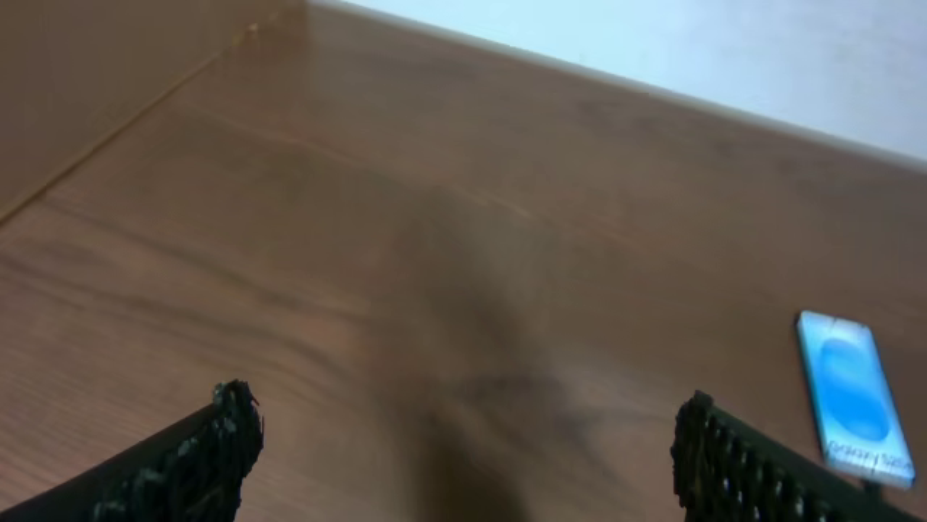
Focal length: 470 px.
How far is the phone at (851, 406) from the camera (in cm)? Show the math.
True size ~ 16.1 cm
Opposite edges: (823, 314), (875, 480)
Size in the image = sqrt((875 - 823)**2 + (480 - 314)**2) = 174 px
Distance = focal length * true size / size in the image = 470 * 16.1 / 174 = 43.5 cm
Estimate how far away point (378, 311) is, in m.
0.46
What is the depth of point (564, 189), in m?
0.58
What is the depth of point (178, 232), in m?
0.50
